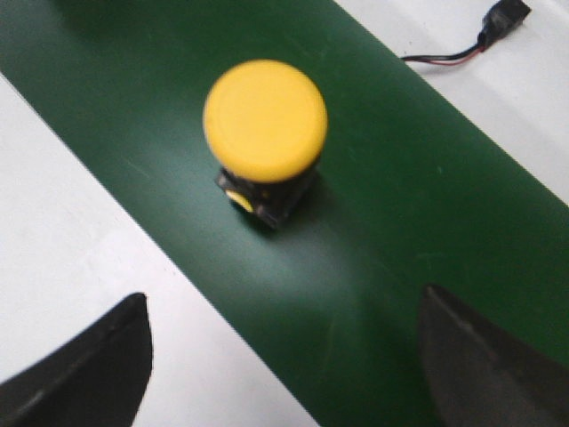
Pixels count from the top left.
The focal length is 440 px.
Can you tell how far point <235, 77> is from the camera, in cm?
12.0 cm
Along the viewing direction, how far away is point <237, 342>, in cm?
25.7 cm
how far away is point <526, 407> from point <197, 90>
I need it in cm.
19.3 cm
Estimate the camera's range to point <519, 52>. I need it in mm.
303 mm
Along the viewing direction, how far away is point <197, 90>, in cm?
22.0 cm
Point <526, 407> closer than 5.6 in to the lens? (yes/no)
yes
